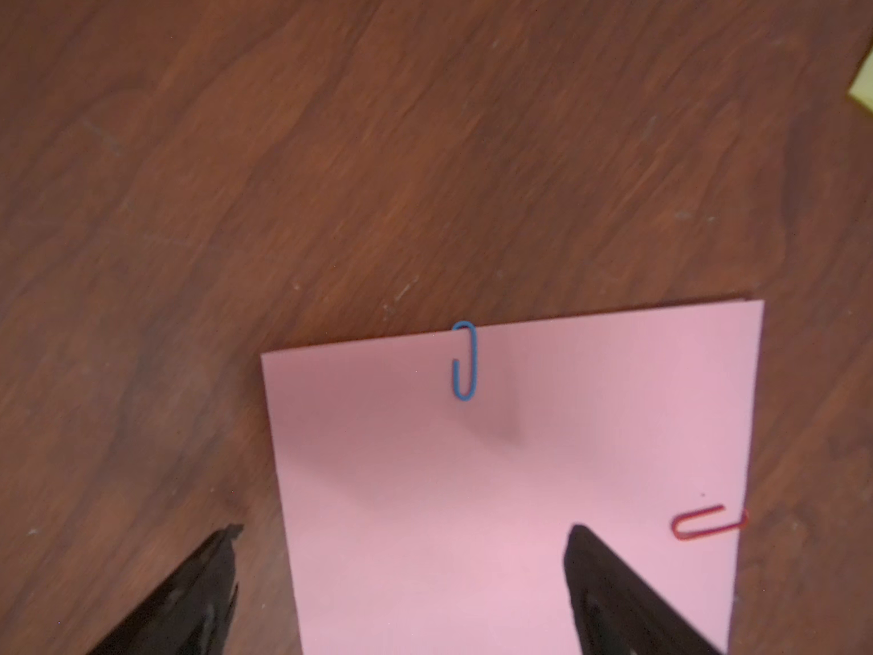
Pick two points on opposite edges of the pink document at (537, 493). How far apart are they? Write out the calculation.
Physical span: about 15.2 cm
Edges: (284, 517), (746, 475)
Span in pixels = sqrt((746 - 284)^2 + (517 - 475)^2) = 464 px
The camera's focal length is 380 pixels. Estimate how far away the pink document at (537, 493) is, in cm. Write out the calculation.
Depth = focal length * physical span / span in pixels = 380 * 15.2 / 464 = 12.4 cm
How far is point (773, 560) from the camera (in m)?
0.14
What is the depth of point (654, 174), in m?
0.11
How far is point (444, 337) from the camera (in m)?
0.11
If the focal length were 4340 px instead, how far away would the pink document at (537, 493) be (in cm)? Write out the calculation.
Depth = focal length * physical span / span in pixels = 4340 * 15.2 / 464 = 142.2 cm
